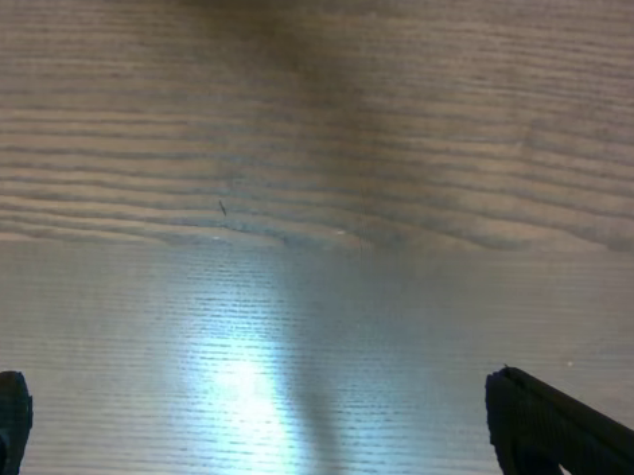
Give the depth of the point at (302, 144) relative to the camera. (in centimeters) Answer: 27.6 cm.
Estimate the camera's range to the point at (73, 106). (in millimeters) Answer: 252 mm.
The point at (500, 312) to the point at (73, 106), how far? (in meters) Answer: 0.312 m.
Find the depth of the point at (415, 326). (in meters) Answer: 0.310 m.
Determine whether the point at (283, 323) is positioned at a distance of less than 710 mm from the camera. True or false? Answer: True.
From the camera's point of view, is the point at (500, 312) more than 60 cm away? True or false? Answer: False.
